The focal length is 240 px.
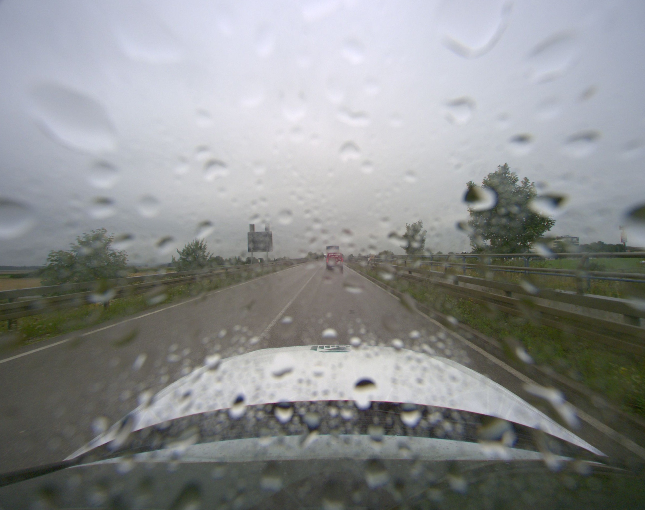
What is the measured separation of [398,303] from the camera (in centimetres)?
736

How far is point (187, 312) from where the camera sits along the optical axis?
6.55 metres

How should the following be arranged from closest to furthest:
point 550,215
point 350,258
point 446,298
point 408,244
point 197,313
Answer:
point 446,298
point 197,313
point 550,215
point 408,244
point 350,258

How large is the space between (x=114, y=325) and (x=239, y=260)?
30688 millimetres

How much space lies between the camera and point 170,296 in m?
9.15

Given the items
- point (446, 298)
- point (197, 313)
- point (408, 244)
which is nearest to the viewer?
point (446, 298)

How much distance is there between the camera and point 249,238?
28.9m

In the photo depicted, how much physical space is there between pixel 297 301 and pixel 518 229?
13.4 m

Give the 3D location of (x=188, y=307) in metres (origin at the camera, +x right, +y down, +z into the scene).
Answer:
(-4.18, 1.61, 7.30)

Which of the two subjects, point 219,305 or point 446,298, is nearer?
point 446,298

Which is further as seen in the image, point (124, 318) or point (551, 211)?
point (551, 211)

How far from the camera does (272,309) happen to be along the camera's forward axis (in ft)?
22.6

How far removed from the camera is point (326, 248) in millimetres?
47012

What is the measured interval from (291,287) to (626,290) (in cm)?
1057

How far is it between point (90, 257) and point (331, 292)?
11499 mm

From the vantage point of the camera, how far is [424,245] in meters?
34.5

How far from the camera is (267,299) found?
27.6 feet

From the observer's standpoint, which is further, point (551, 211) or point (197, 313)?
point (551, 211)

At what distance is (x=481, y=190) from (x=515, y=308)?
13.0m

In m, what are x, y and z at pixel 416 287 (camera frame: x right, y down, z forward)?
(3.44, 1.27, 9.24)

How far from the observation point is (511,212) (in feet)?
43.9

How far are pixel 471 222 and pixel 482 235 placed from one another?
3.48ft

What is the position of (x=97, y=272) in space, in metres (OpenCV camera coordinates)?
(-11.25, 0.92, 11.81)
